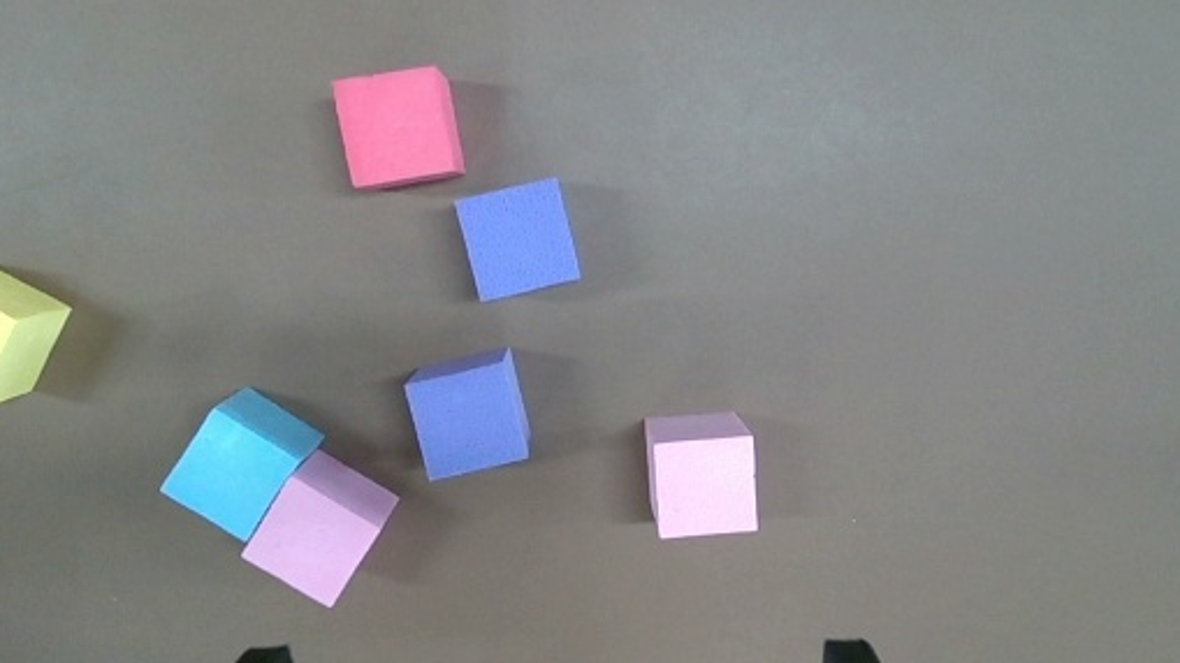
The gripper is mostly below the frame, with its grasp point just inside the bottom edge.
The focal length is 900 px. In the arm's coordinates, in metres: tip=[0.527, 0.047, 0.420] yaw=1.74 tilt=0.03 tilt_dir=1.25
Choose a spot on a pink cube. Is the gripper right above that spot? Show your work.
Pink cube: pixel (698, 455)
Going straight down, the gripper lands at: (578, 338)
Offset right in the picture ≈ 0.071 m
Offset up in the picture ≈ -0.064 m
Picture right, in the arm's axes = (cos(yaw), sin(yaw)) = (cos(1.74), sin(1.74)) = (-0.168, 0.986)
Picture up, in the arm's axes = (-sin(yaw), cos(yaw)) = (-0.986, -0.168)
Move = offset right × picture right + offset up × picture up = 0.071 × (-0.168, 0.986) + (-0.064) × (-0.986, -0.168) = (0.051, 0.081) m
New position = tip + move = (0.527, 0.047) + (0.051, 0.081) = (0.578, 0.128) m
Distance to move = √(0.051² + 0.081²) = 0.096 m
Lined up (within 0.02 m)? 0.096 ≥ 0.02, so no
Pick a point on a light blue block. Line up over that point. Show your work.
Light blue block: pixel (251, 443)
Going straight down, the gripper lands at: (578, 338)
Offset right in the picture ≈ -0.193 m
Offset up in the picture ≈ -0.051 m
Picture right, in the arm's axes = (cos(yaw), sin(yaw)) = (cos(1.74), sin(1.74)) = (-0.168, 0.986)
Picture up, in the arm's axes = (-sin(yaw), cos(yaw)) = (-0.986, -0.168)
Move = offset right × picture right + offset up × picture up = -0.193 × (-0.168, 0.986) + (-0.051) × (-0.986, -0.168) = (0.083, -0.182) m
New position = tip + move = (0.527, 0.047) + (0.083, -0.182) = (0.610, -0.135) m
Distance to move = √(0.083² + (-0.182)²) = 0.200 m
Lined up before moving (within 0.02 m)? 0.200 ≥ 0.02, so no
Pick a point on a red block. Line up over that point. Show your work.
Red block: pixel (395, 114)
Going straight down, the gripper lands at: (578, 338)
Offset right in the picture ≈ -0.100 m
Offset up in the picture ≈ 0.138 m
Picture right, in the arm's axes = (cos(yaw), sin(yaw)) = (cos(1.74), sin(1.74)) = (-0.168, 0.986)
Picture up, in the arm's axes = (-sin(yaw), cos(yaw)) = (-0.986, -0.168)
Move = offset right × picture right + offset up × picture up = -0.100 × (-0.168, 0.986) + 0.138 × (-0.986, -0.168) = (-0.119, -0.122) m
New position = tip + move = (0.527, 0.047) + (-0.119, -0.122) = (0.408, -0.075) m
Distance to move = √((-0.119)² + (-0.122)²) = 0.170 m
Lined up before moving (within 0.02 m)? 0.170 ≥ 0.02, so no
